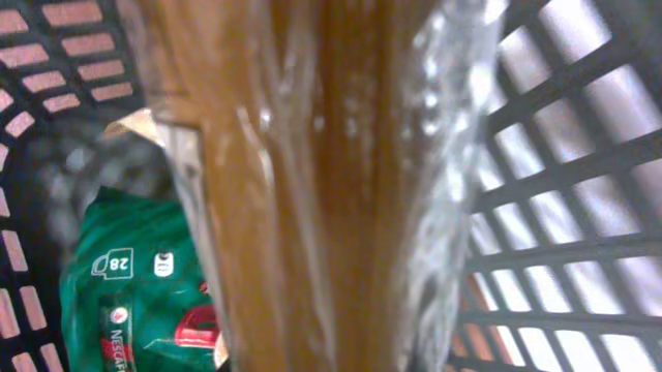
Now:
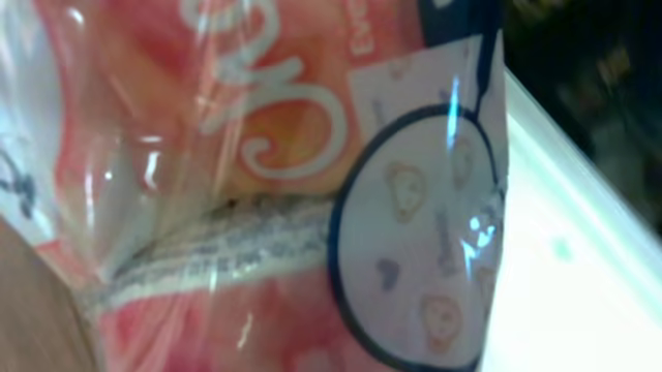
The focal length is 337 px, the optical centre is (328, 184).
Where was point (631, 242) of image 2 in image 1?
out of view
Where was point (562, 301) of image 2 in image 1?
out of view
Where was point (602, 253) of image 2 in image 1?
out of view
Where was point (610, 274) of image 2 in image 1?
out of view
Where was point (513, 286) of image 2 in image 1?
out of view
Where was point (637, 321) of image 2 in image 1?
out of view
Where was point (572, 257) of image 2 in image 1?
out of view
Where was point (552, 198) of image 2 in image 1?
out of view
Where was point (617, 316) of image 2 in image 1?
out of view
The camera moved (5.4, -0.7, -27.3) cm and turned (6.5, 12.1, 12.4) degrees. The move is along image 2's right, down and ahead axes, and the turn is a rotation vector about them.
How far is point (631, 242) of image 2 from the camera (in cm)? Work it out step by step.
Match in image 1: out of view, so can't triangulate
Depth ≈ 33.1 cm
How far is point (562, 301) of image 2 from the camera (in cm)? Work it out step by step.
Match in image 1: out of view, so can't triangulate
Depth ≈ 39.5 cm
